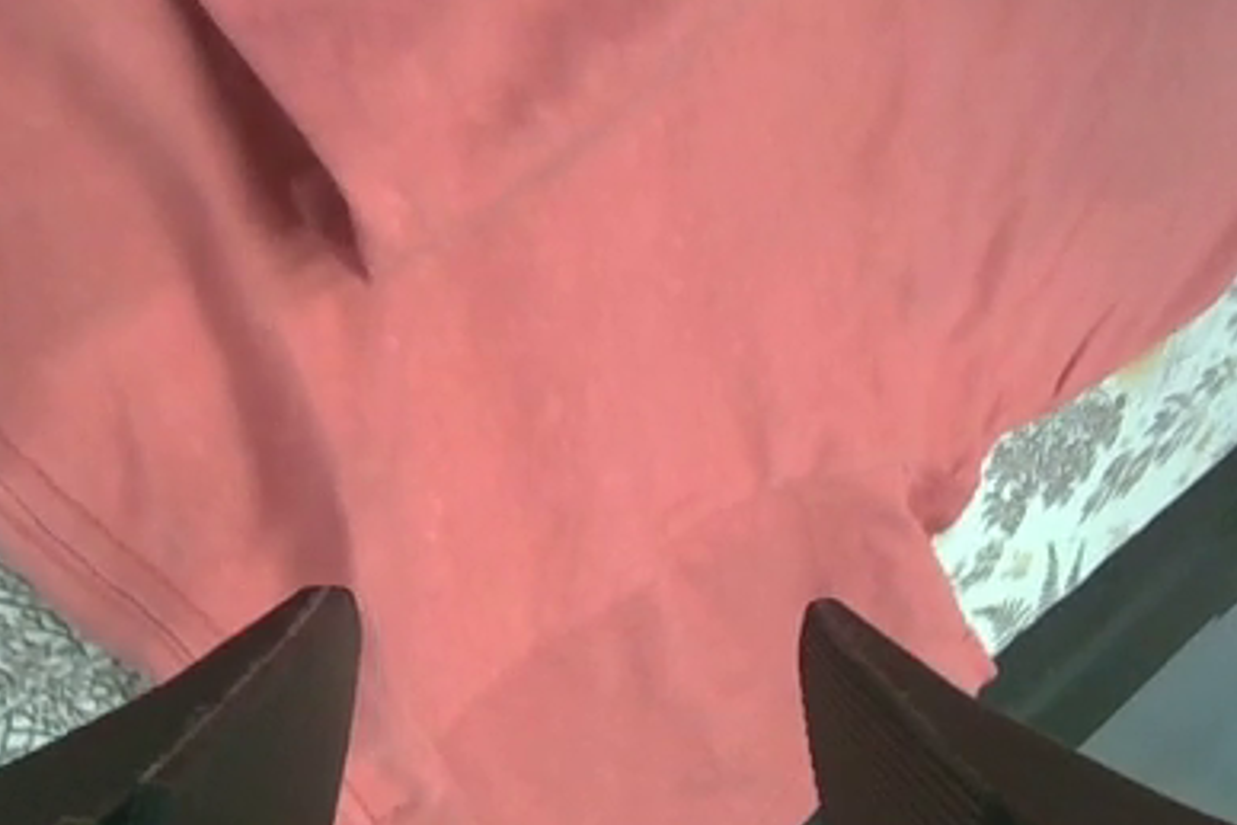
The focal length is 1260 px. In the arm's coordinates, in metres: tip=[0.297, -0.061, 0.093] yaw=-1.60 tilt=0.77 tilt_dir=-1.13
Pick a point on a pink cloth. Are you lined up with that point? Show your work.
Pink cloth: at (516, 167)
Spot straight below the gripper: (252, 382)
Offset right in the picture ~ 0.035 m
Offset up in the picture ~ 0.034 m
Picture right, in the arm's axes = (cos(yaw), sin(yaw)) = (cos(-1.60), sin(-1.60)) = (-0.029, -1.000)
Picture up, in the arm's axes = (-sin(yaw), cos(yaw)) = (1.000, -0.029)
Move = offset right * picture right + offset up * picture up = 0.035 * (-0.029, -1.000) + 0.034 * (1.000, -0.029) = (0.033, -0.036) m
Goal = tip + move = (0.297, -0.061) + (0.033, -0.036) = (0.330, -0.097) m
Distance to move = sqrt(0.033**2 + (-0.036)**2) = 0.049 m
Lined up (within 0.02 m)? 0.049 >= 0.02, so no
